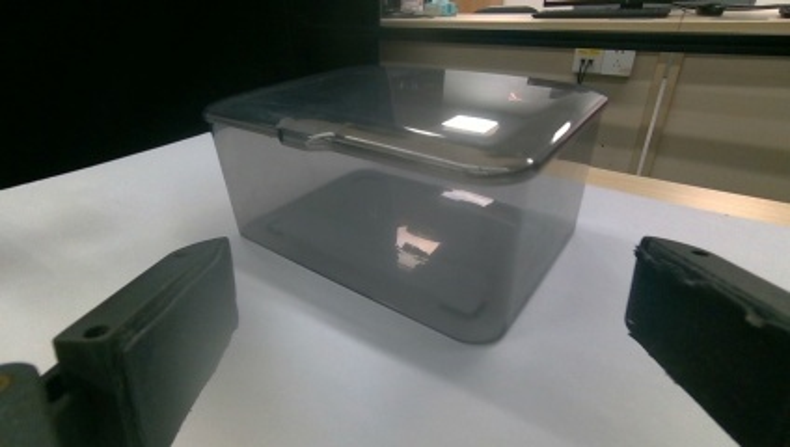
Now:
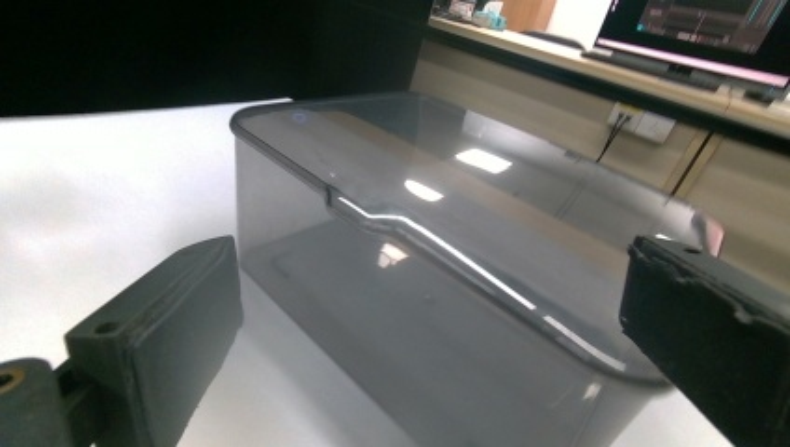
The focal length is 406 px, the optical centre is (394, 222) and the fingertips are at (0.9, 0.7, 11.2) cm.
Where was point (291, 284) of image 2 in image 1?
[285, 237]
